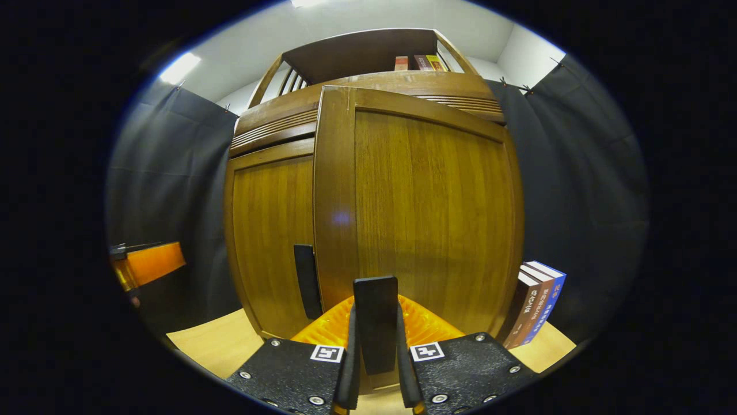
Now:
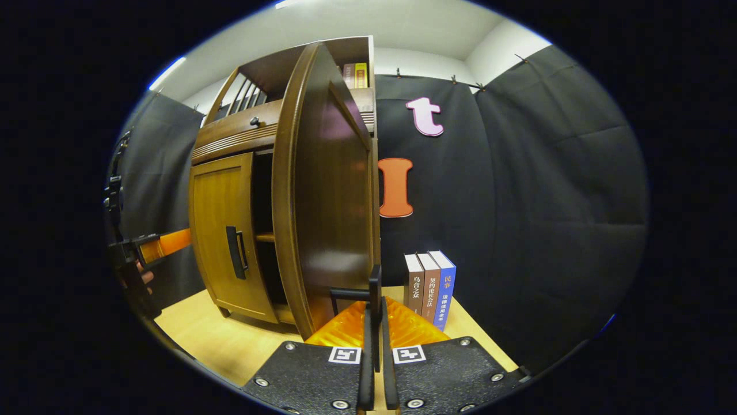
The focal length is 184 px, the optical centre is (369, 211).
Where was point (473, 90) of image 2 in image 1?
[523, 92]
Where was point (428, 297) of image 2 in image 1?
[536, 309]
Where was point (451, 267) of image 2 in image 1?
[561, 276]
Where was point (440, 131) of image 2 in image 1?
hidden
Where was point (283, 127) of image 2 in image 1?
moved
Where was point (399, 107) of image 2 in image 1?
hidden
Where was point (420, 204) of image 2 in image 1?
hidden
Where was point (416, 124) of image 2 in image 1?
hidden
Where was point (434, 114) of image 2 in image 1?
hidden
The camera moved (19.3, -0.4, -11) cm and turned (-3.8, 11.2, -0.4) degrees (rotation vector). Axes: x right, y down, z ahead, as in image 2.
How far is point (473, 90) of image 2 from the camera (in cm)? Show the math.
In image 1: (523, 92)
Lens distortion: too large to triangulate
Estimated depth ≈ 89.9 cm
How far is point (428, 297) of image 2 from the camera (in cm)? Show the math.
In image 1: (536, 309)
Lens distortion: too large to triangulate
Estimated depth ≈ 44.3 cm
